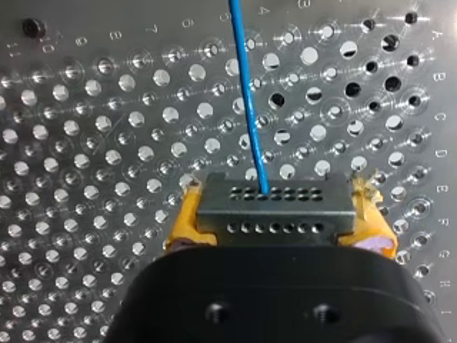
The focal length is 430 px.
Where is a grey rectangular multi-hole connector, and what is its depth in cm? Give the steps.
Location: (303, 215)
Edge pixels: (199, 209), (353, 209)
Apparent size = 353 - 199 = 154 px
True size: about 4.2 cm
Depth = focal length * true size / apparent size = 430 * 4.2 / 154 = 11.7 cm
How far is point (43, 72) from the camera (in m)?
0.240
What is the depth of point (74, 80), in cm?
23.9
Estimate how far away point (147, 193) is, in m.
0.258
